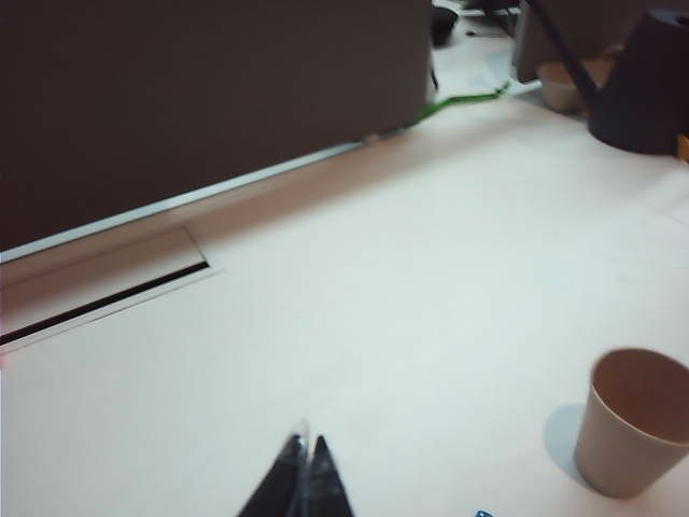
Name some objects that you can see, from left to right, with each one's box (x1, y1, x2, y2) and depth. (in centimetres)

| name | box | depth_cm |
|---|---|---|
| dark gray divider panel | [0, 0, 431, 250] | 52.2 |
| green cable | [410, 81, 509, 126] | 85.5 |
| black watering can | [525, 0, 689, 154] | 70.2 |
| brown paper cup | [575, 349, 689, 498] | 29.3 |

